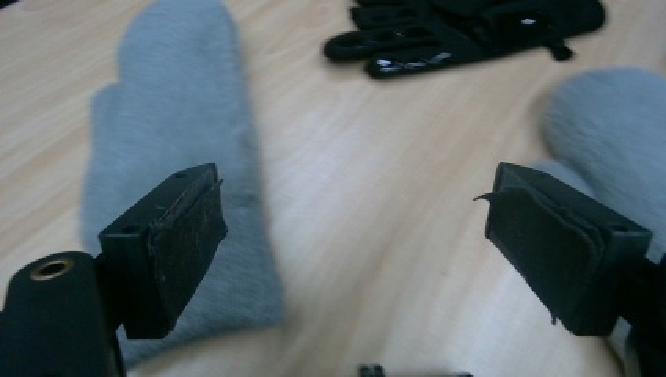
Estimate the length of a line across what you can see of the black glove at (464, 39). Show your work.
Actual size ~ 17.2 cm
Endpoints: (333, 39), (563, 39)
Apparent size = 563 - 333 = 230 px
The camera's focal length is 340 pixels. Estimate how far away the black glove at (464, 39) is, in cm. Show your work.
Distance from the camera = focal length * actual size / apparent size = 340 * 17.2 / 230 = 25.4 cm
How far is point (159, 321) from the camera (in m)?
0.071
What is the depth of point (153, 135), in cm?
19.5
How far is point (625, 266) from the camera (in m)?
0.066
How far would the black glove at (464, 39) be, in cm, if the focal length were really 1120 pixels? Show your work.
Distance from the camera = focal length * actual size / apparent size = 1120 * 17.2 / 230 = 83.8 cm
